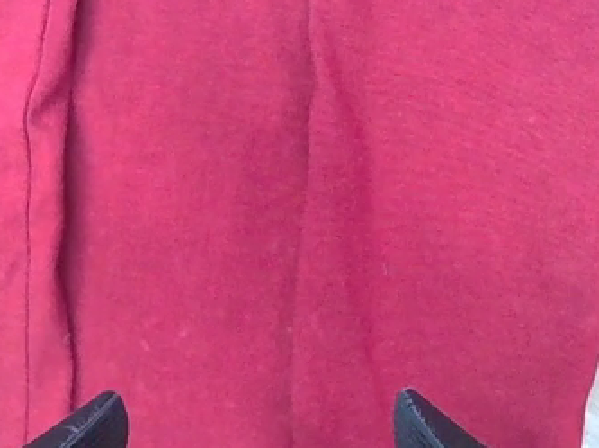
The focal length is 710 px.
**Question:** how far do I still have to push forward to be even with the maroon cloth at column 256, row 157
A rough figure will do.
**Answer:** Approximately 4 in.

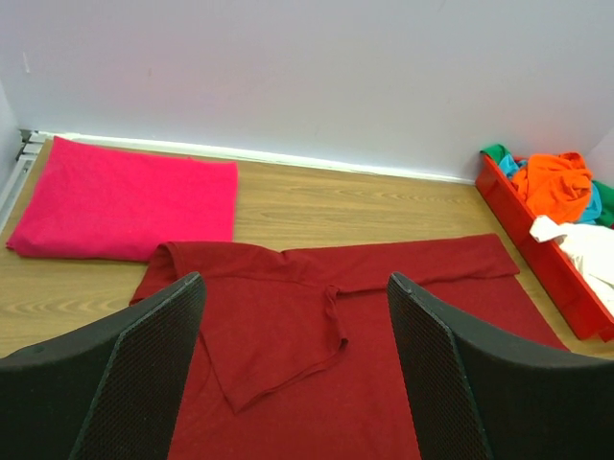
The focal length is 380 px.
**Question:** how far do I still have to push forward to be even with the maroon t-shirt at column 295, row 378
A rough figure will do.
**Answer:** Approximately 3 in.

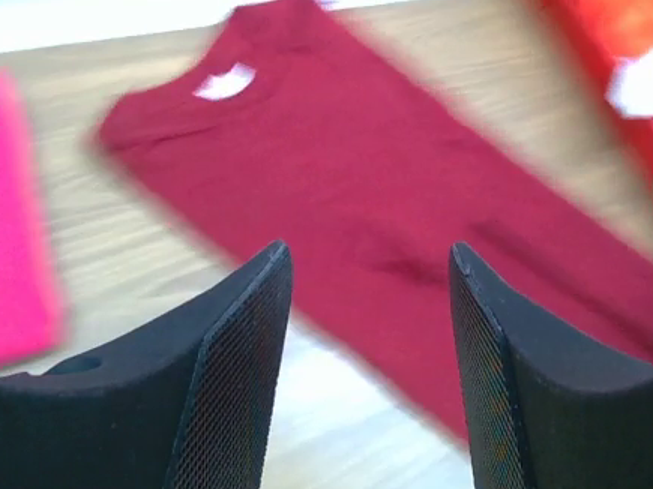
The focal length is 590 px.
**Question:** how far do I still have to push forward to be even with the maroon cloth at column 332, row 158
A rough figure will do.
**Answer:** Approximately 11 in.

